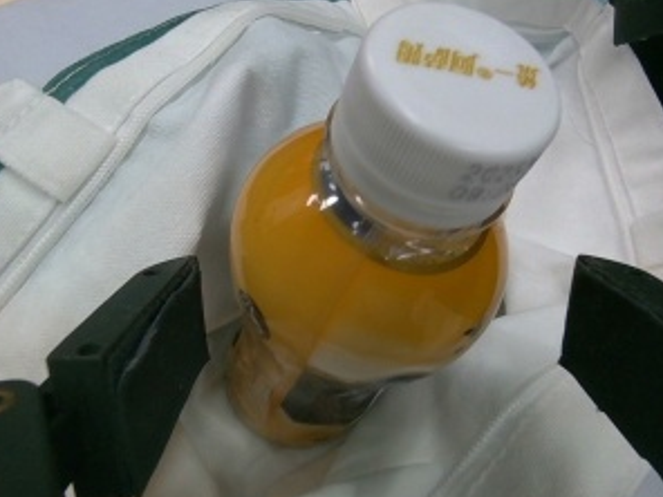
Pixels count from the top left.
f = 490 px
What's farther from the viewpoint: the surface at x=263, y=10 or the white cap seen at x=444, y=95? the surface at x=263, y=10
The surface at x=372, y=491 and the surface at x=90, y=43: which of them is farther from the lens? the surface at x=90, y=43
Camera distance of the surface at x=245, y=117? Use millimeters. about 141 millimetres
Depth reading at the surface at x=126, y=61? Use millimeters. about 151 millimetres
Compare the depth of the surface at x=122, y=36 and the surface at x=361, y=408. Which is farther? the surface at x=122, y=36
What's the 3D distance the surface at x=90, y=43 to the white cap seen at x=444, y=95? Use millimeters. about 276 millimetres
